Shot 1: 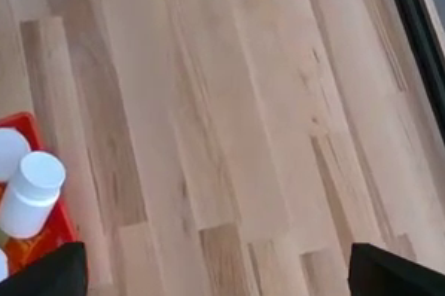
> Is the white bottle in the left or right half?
left
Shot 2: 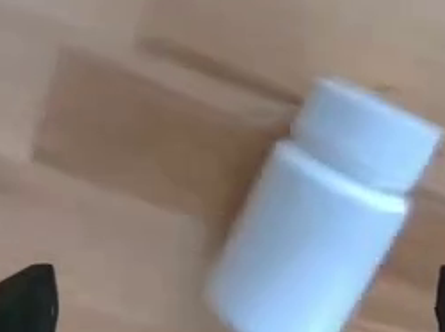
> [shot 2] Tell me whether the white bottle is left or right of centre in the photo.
right
